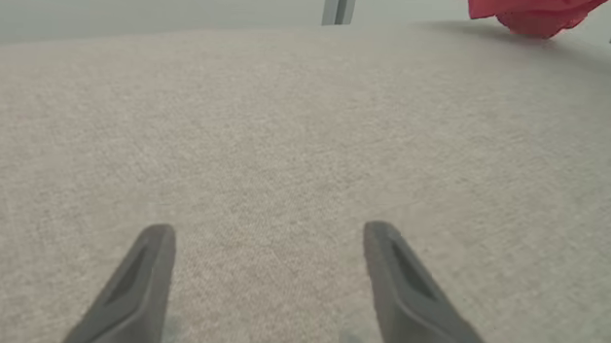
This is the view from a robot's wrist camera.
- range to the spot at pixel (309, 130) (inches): 8.2
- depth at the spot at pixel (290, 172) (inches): 6.9
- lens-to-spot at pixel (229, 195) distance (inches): 6.2
